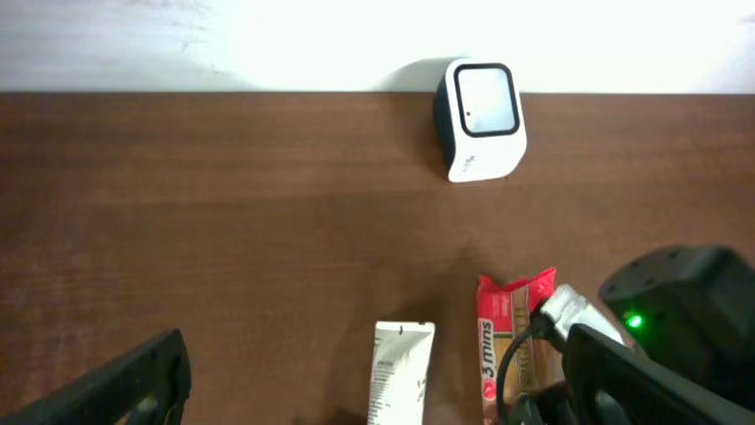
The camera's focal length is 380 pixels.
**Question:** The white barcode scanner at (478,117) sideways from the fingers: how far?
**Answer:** Roughly 113 mm to the right.

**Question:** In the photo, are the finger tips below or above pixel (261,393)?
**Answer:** In the photo, the finger tips are above pixel (261,393).

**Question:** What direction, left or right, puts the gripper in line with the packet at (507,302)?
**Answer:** right

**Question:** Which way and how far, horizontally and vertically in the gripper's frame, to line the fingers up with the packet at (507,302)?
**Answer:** In the gripper frame, pointing the fingers straight at the packet at (507,302) calls for a shift of 121 mm to the right and 161 mm down.

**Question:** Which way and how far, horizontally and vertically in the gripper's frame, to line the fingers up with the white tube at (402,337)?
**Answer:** You'd move 21 mm to the right and 177 mm down.

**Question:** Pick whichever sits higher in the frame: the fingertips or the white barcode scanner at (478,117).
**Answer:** The white barcode scanner at (478,117) is higher in the frame.

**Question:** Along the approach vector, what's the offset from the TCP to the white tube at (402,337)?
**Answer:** 188 mm more.

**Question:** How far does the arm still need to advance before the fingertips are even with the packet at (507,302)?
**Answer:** Close to 216 mm.

